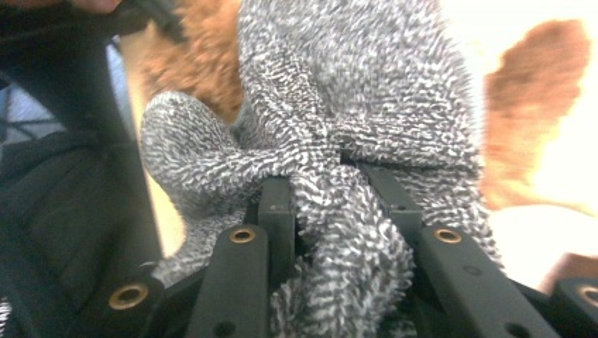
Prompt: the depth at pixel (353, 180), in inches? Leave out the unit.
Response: 4

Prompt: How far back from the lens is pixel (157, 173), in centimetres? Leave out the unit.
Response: 11

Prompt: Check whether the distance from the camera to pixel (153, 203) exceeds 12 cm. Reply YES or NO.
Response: YES

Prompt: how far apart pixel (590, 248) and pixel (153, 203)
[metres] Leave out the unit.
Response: 0.30

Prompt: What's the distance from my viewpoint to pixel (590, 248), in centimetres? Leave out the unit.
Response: 20

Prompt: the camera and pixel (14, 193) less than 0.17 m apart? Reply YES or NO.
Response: NO

